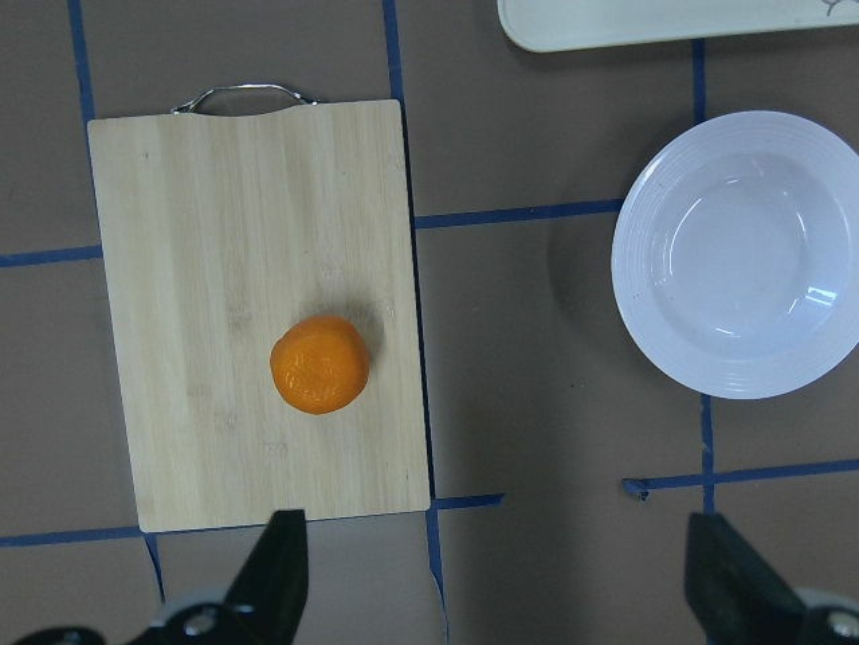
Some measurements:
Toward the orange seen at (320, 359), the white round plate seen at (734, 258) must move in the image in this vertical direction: down.
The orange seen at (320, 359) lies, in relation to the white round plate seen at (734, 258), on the left side of it in the image.
